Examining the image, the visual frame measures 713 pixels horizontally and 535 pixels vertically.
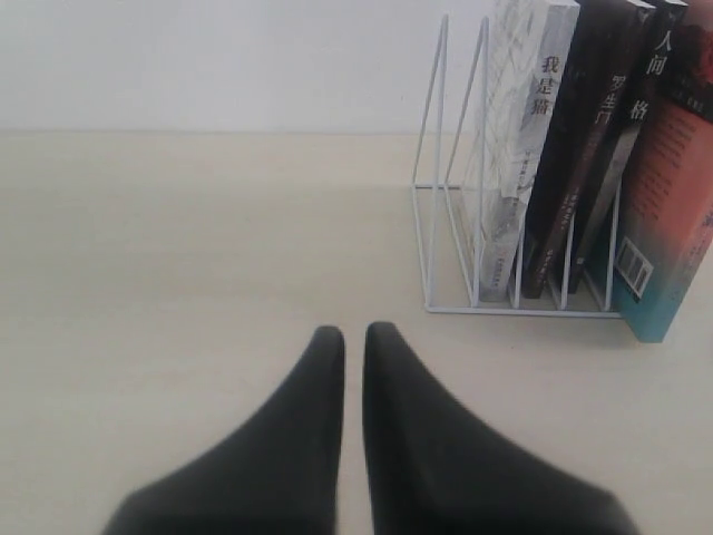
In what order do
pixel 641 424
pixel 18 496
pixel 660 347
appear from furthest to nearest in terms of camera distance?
pixel 660 347 > pixel 641 424 > pixel 18 496

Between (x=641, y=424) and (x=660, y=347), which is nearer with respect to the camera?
(x=641, y=424)

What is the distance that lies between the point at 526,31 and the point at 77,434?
0.353 metres

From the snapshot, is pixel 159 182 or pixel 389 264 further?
pixel 159 182

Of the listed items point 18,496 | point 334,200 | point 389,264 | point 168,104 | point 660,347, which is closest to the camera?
point 18,496

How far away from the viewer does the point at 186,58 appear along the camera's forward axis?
0.627m

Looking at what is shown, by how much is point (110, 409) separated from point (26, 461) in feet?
0.159

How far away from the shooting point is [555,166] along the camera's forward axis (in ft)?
1.228

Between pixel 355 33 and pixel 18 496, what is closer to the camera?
pixel 18 496

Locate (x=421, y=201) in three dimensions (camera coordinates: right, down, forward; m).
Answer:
(0.067, -0.041, 0.544)

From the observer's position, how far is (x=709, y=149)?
31.8 cm

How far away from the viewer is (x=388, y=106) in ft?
2.167

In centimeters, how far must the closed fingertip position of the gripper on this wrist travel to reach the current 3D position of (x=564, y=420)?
25.4

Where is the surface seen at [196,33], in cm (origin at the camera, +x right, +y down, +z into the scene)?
(-17.5, -23.1, 61.3)

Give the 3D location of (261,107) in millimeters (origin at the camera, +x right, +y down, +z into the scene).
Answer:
(-112, -162, 659)

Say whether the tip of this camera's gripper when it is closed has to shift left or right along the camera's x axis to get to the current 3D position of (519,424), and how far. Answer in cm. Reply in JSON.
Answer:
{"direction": "right", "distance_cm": 9.6}

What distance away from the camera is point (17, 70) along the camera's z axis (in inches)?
24.91

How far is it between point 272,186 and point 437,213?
0.563 feet

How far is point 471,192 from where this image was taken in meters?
0.506

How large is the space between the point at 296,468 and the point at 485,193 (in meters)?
0.367

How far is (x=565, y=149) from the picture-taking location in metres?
0.364

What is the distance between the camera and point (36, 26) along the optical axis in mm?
606

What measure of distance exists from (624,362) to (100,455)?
32.7 centimetres

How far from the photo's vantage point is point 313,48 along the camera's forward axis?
24.51 inches

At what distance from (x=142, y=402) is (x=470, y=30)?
50.4 centimetres

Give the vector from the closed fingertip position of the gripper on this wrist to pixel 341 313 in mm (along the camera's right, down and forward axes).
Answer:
(-11, 21, 284)

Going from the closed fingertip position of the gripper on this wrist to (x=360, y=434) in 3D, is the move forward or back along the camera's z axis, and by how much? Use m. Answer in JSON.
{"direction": "forward", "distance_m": 0.202}
